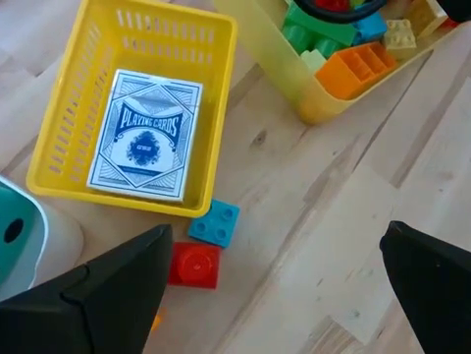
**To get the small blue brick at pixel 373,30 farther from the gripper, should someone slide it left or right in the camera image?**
right

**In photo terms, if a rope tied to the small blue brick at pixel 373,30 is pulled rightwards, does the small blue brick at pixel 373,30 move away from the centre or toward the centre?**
away from the centre

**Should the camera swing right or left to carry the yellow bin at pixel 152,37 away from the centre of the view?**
right

